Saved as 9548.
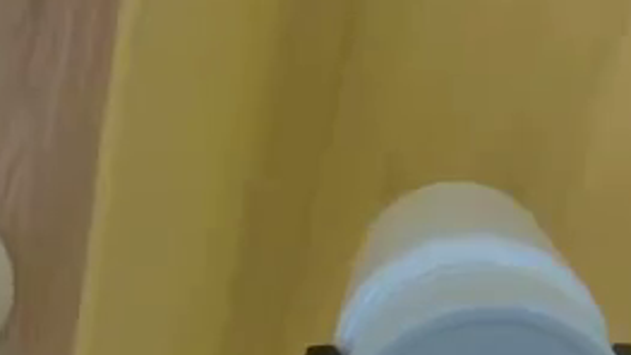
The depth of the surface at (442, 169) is 169mm.
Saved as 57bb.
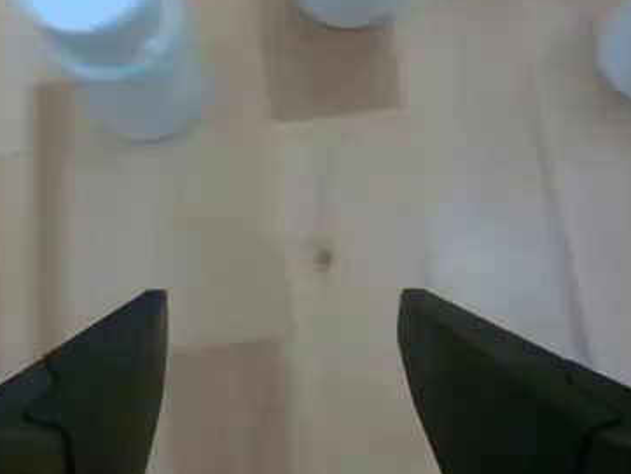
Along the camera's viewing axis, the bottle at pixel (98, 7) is 128mm out.
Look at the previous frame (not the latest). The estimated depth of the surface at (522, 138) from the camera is 165mm.
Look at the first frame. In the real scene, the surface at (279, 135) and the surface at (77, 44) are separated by 48mm, point to point.
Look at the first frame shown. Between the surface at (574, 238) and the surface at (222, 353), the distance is 84mm.
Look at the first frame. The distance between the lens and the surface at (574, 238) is 166mm.
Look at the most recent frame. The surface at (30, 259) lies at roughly 186mm from the camera.
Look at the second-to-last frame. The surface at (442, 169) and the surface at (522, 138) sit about 18mm from each other.
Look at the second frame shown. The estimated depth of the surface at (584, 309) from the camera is 191mm.
